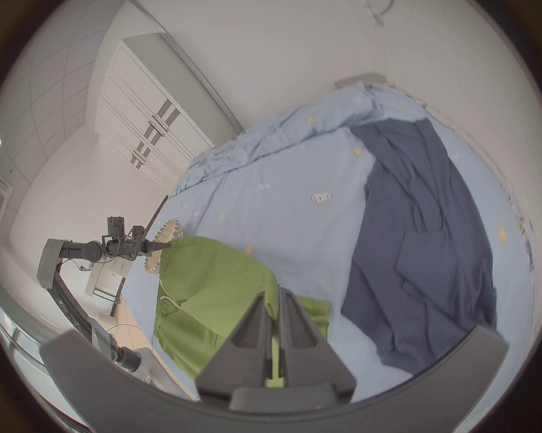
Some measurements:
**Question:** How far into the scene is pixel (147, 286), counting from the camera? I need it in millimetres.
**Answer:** 568 millimetres

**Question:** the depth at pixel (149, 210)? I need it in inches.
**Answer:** 109.6 inches

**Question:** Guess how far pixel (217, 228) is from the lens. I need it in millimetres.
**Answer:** 518 millimetres

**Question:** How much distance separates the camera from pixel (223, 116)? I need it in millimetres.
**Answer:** 1418 millimetres

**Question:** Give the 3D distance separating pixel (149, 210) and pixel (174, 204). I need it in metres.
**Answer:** 2.713 metres

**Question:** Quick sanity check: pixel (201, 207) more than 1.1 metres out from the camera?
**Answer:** No

